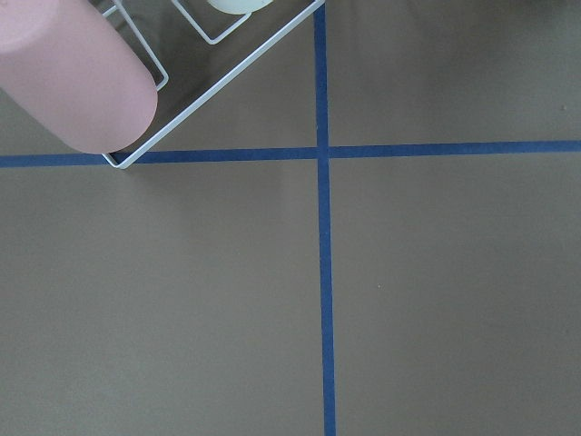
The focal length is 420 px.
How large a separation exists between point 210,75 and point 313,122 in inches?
3.74

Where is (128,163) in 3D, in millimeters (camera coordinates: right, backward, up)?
(-137, -356, 48)

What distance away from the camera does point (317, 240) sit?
36.0 centimetres

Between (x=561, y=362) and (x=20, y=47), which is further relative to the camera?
(x=561, y=362)

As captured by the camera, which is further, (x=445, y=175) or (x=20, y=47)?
(x=445, y=175)

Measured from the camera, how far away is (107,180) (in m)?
0.357

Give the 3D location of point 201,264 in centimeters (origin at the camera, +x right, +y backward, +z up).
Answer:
(-7.7, -36.0, -3.8)

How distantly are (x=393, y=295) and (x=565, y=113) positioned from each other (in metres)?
0.213

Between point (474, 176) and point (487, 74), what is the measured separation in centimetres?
8.7

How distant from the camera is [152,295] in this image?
1.182ft

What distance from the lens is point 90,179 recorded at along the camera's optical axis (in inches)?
14.06

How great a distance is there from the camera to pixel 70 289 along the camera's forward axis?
0.360 m

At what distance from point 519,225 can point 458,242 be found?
2.12 inches

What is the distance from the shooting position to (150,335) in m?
0.361

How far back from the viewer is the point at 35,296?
36.0 centimetres

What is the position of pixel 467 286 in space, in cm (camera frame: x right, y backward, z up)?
(15.1, -36.2, -5.7)

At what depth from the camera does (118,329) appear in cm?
36.1

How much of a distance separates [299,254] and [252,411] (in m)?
0.141

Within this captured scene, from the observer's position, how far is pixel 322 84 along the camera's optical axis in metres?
0.356

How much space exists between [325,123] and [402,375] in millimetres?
226

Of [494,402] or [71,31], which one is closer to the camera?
[71,31]
